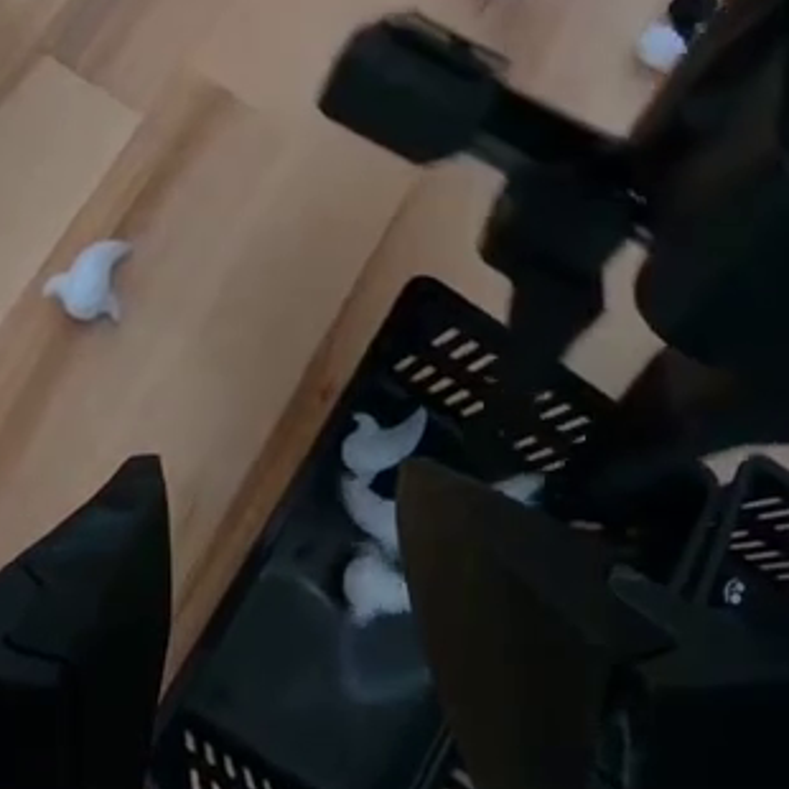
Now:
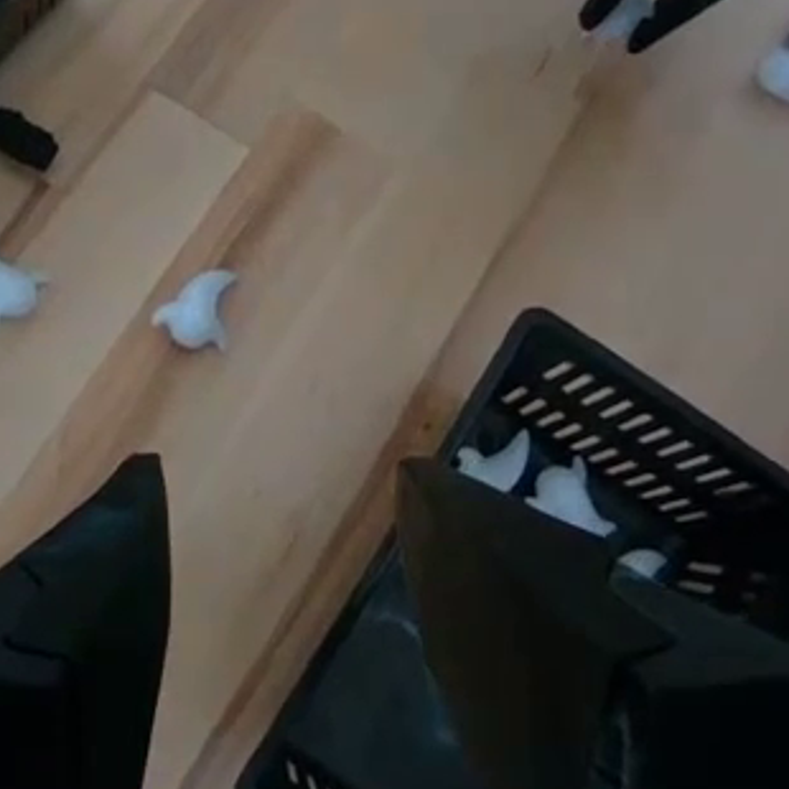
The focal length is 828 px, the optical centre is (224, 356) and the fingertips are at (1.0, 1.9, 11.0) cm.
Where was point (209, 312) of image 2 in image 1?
[102, 283]
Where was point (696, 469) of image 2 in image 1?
[575, 430]
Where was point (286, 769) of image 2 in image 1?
[183, 737]
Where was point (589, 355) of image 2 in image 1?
[473, 321]
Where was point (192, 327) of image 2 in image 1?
[85, 298]
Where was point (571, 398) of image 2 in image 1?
[458, 364]
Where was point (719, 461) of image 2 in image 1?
[595, 422]
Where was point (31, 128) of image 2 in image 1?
out of view
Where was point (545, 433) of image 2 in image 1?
[437, 400]
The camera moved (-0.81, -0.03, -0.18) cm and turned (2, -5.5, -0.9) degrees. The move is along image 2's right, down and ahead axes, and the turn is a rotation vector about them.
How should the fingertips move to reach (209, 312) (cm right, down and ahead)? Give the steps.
Match in image 1: (102, 283)
Lens distortion: small
With the camera's turn undone = (102, 283) rotated by (-2, 5.5, 0.9) degrees = (183, 311)
Parallax in x = 183 - 209 = -26 px
Pixels from centre = 183 - 224 = -41 px
Depth = (focal length · move right - pixels from centre · move ahead) / parallax = (828 · (-0.81) - (-41) · (-0.18)) / (-26) = (-670.68 - 7.38) / (-26) = -678.06 / (-26) = 26.1 cm
Right of the camera = (x - centre x) · depth / focal length = (209 - 224) · 26.1 / 828 = -0.5 cm
Down from the camera = (y - centre y) · depth / focal length = (312 - 356) · 26.1 / 828 = -1.4 cm
From the fingertips = (right, down, depth) - fingertips = (-0.5, -1.4, 26.1) - (1.0, 1.9, 11.0) = (-1.5, -3.3, 15.1) cm
Between the fingers? no
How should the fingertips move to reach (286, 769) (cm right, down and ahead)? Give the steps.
Match in image 1: (183, 737)
Lens distortion: small
With the camera's turn undone = (183, 737) rotated by (-2, 5.5, 0.9) degrees = (256, 772)
Parallax in x = 256 - 286 = -30 px
Pixels from centre = 256 - 224 = 32 px
Depth = (focal length · move right - pixels from centre · move ahead) / parallax = (828 · (-0.81) - 32 · (-0.18)) / (-30) = (-670.68 - (-5.76)) / (-30) = -664.92 / (-30) = 22.2 cm
Right of the camera = (x - centre x) · depth / focal length = (286 - 224) · 22.2 / 828 = 1.7 cm
Down from the camera = (y - centre y) · depth / focal length = (769 - 356) · 22.2 / 828 = 11.1 cm
From the fingertips = (right, down, depth) - fingertips = (1.7, 11.1, 22.2) - (1.0, 1.9, 11.0) = (0.7, 9.2, 11.2) cm
Between the fingers? no
